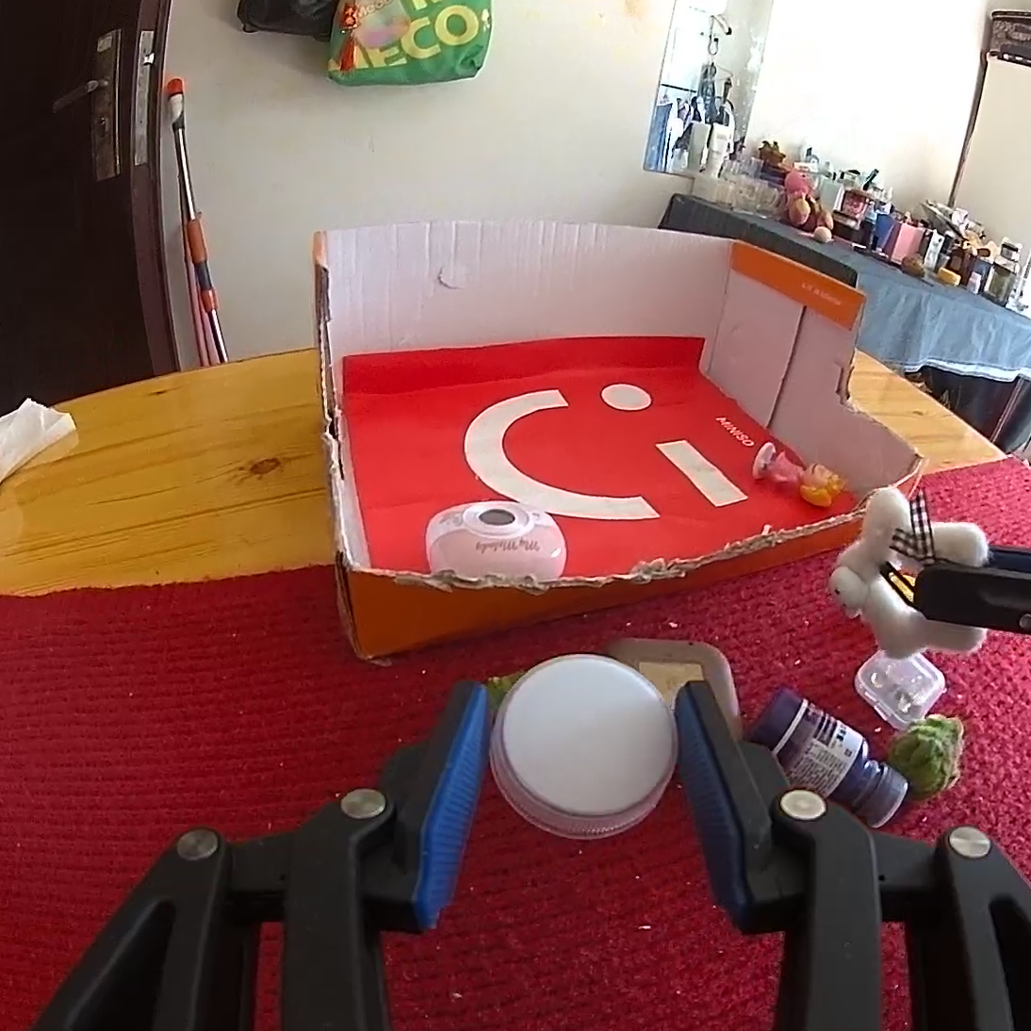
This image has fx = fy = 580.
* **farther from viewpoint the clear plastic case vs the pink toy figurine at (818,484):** The pink toy figurine.
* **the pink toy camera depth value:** 199 millimeters.
